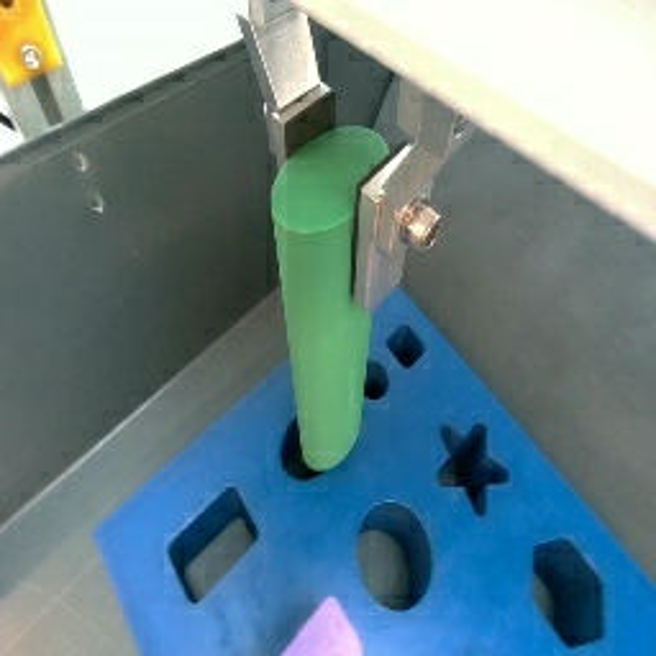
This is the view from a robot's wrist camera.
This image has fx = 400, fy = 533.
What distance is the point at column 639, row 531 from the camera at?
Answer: 269 mm
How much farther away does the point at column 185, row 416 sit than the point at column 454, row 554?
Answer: 74 mm
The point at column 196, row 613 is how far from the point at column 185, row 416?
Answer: 120 mm
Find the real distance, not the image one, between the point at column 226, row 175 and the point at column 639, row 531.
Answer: 337 mm
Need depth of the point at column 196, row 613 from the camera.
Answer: 201 mm
